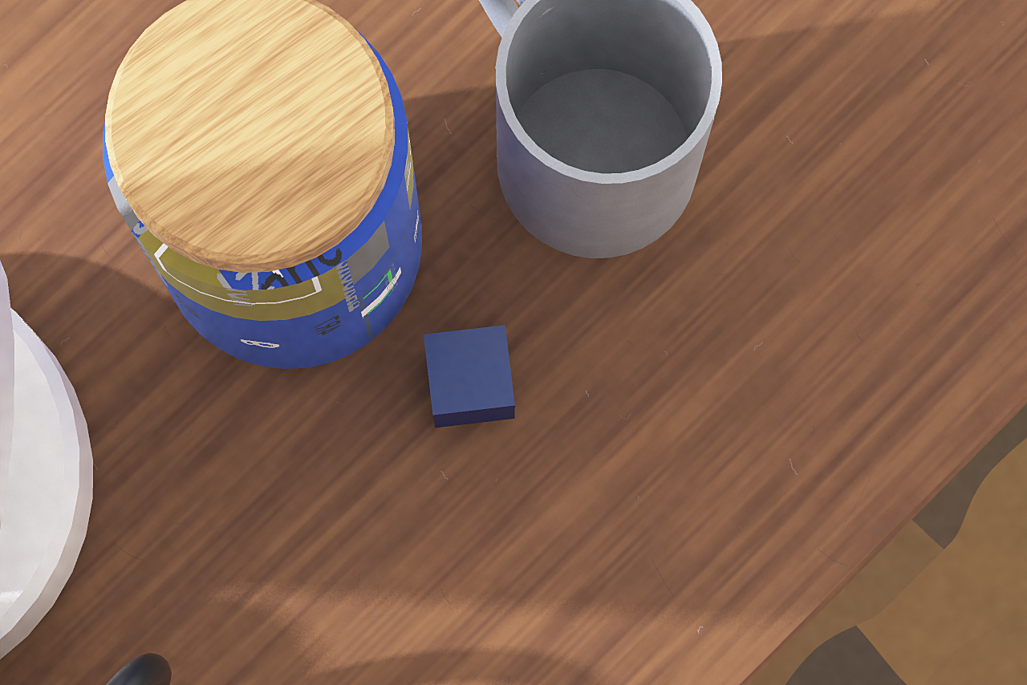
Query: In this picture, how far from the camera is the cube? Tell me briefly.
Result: Approximately 31.8 in.
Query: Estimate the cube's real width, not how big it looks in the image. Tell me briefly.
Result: Close to 1.0 in.
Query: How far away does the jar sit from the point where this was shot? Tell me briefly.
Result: 27.3 in, roughly.
